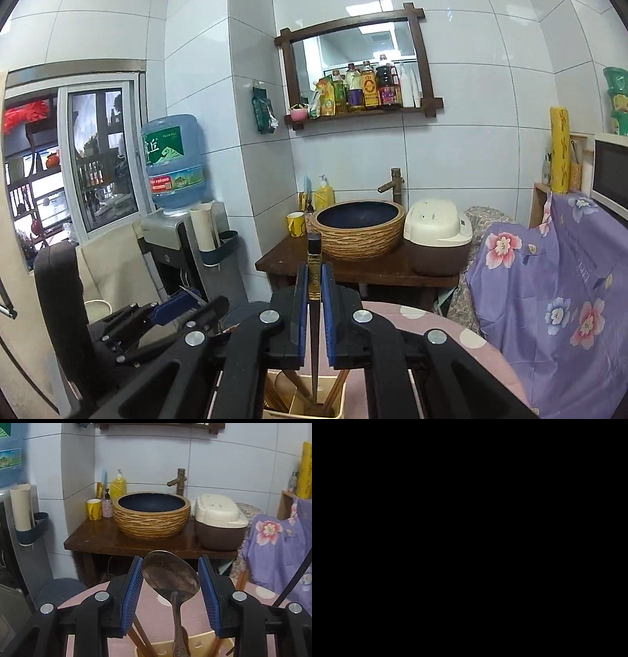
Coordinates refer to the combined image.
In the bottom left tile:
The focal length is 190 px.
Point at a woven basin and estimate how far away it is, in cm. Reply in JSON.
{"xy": [150, 517], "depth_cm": 76.6}
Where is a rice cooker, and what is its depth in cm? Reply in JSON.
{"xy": [219, 524], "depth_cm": 71.9}
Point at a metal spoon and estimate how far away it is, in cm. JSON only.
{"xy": [170, 579], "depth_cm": 11.1}
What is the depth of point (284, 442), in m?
1.08
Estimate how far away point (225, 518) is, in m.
0.72
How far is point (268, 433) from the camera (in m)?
1.06
